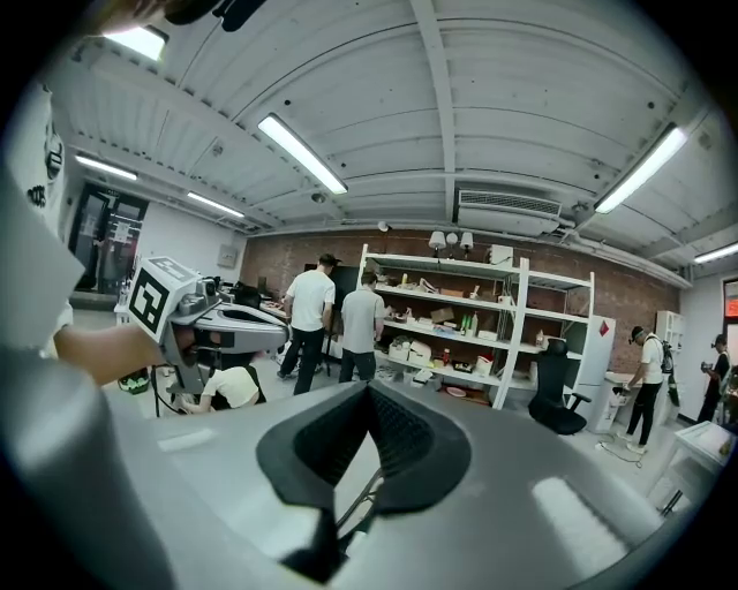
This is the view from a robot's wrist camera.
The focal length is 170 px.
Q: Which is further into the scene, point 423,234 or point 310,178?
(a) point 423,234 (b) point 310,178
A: a
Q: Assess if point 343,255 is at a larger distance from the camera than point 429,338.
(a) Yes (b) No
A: a
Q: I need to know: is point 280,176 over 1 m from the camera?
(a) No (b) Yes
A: b
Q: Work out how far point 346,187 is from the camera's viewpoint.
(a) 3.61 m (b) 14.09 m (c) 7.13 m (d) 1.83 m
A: d
